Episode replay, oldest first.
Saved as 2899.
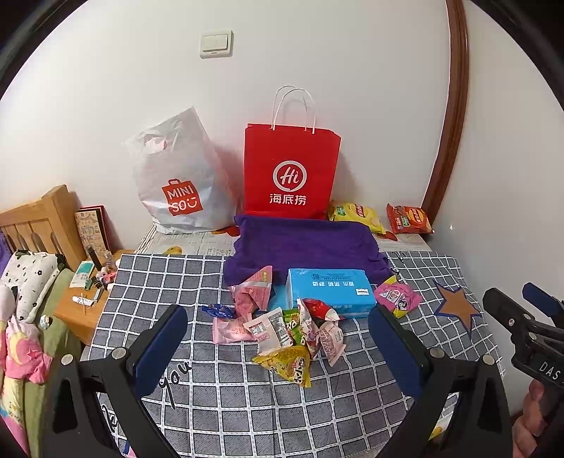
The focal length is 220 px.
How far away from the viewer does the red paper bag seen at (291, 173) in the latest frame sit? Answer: 52.3cm
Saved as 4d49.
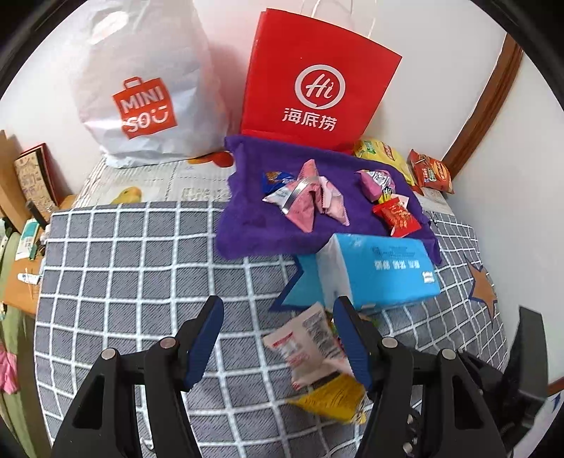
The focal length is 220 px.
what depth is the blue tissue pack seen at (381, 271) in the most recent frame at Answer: 21.7cm
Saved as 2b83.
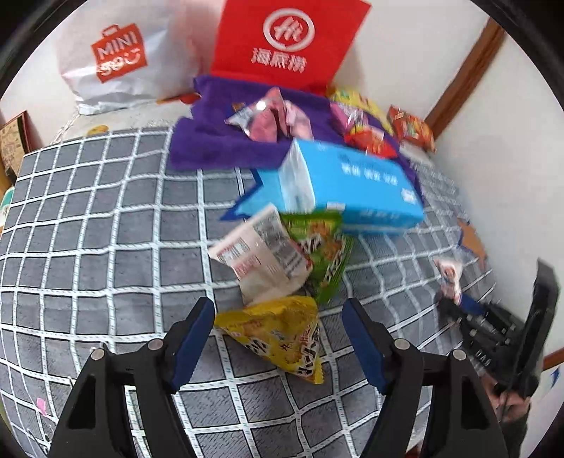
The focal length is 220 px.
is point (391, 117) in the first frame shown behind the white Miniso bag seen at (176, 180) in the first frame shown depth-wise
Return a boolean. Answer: True
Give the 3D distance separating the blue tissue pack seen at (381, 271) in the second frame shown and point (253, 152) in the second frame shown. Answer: 27.4cm
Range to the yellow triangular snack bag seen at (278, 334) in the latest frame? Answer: 12.6cm
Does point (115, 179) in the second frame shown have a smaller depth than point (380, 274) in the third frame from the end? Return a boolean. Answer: True
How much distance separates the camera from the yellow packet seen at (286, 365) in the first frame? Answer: 26.5cm
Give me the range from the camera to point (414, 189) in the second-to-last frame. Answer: 47.4cm
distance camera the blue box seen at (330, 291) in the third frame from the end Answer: 36.7cm
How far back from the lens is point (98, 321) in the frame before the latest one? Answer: 16.6cm
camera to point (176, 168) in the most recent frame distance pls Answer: 20.6cm
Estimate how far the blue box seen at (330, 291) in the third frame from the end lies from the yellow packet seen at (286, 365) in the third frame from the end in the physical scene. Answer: 15.4cm
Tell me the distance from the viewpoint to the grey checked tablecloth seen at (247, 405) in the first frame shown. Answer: 24.6cm
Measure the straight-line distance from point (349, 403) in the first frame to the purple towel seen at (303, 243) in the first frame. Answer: 39.6cm
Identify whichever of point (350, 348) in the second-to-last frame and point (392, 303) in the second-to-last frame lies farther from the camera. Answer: Point (392, 303) in the second-to-last frame
